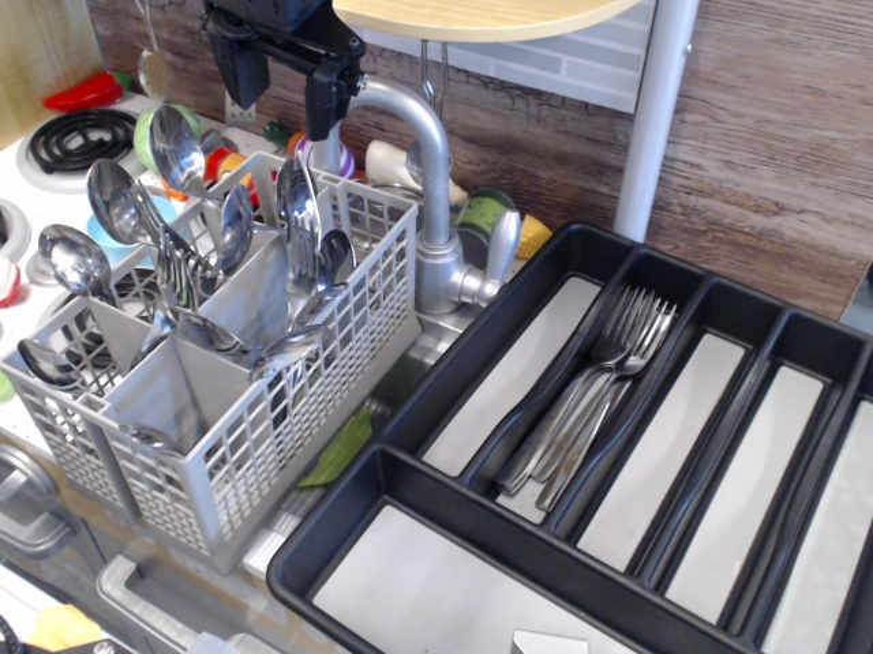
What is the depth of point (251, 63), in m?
0.475
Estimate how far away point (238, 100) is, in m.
0.482
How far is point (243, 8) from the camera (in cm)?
43.5
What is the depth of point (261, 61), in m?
0.484
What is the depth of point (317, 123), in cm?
46.3
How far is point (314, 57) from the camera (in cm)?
44.4
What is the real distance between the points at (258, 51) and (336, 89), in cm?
5.1
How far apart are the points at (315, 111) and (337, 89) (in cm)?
1.8
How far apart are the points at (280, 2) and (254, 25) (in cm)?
2.6
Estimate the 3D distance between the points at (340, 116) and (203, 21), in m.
0.089
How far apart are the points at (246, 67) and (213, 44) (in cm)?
2.4
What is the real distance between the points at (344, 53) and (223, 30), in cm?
7.5
